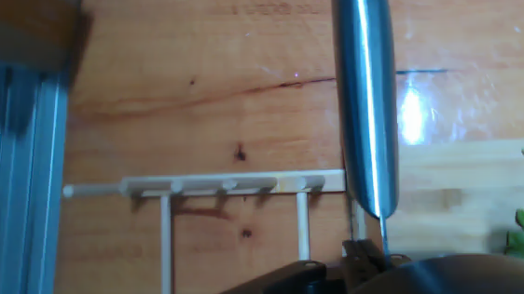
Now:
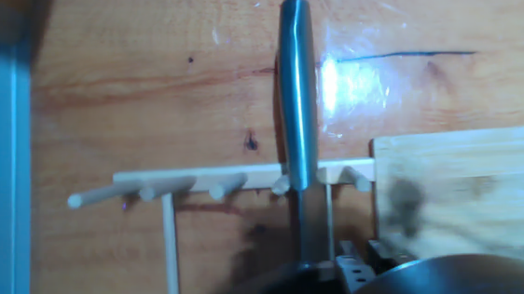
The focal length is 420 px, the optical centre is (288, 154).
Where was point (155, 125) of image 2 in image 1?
[161, 138]
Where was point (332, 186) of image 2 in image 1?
[311, 195]
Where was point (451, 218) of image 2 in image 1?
[420, 228]
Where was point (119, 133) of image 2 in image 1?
[133, 145]
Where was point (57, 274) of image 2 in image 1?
[77, 266]
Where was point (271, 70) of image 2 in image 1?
[260, 90]
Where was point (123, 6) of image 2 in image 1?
[141, 38]
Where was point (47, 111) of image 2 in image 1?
[78, 126]
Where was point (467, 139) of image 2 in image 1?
[434, 152]
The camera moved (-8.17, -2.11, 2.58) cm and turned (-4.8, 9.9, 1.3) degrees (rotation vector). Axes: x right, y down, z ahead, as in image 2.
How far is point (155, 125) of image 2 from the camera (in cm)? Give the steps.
Same point in image 1: (161, 138)
Lens distortion: small
Without the rotation = (161, 138) rotated by (4.8, -9.9, -1.3) degrees = (75, 104)
Shift in x = 75 - 155 = -80 px
Pixels from centre = 75 - 288 = -213 px
Depth = (focal length * move right - pixels from centre * move ahead) / shift = (420 * (-8.17) - (-213) * 2.58) / (-80) = (-3431.4 - (-549.54)) / (-80) = -2881.86 / (-80) = 36.0 cm
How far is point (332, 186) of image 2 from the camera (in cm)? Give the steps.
Same point in image 1: (311, 195)
Lens distortion: small
Without the rotation = (311, 195) rotated by (4.8, -9.9, -1.3) degrees = (239, 160)
Shift in x = 239 - 332 = -93 px
Pixels from centre = 239 - 288 = -49 px
Depth = (focal length * move right - pixels from centre * move ahead) / shift = (420 * (-8.17) - (-49) * 2.58) / (-93) = (-3431.4 - (-126.42)) / (-93) = -3304.98 / (-93) = 35.5 cm
